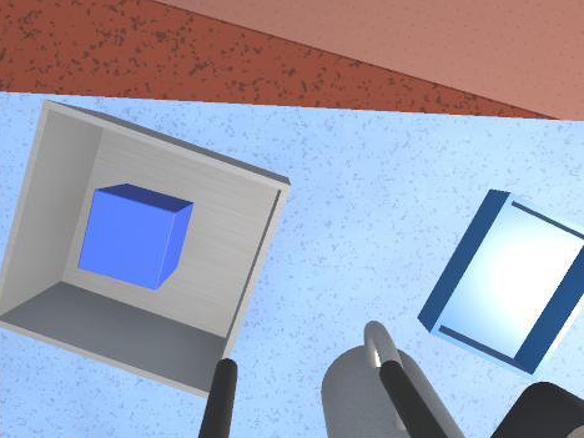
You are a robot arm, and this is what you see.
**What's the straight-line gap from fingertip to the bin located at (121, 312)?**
15.0 cm

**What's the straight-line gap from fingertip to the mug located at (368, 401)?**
8.3 cm

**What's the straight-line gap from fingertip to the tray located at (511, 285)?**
17.7 cm

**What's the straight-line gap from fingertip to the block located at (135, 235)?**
11.7 cm

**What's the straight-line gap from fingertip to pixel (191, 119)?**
16.9 cm

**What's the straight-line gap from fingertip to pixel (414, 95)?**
18.1 cm

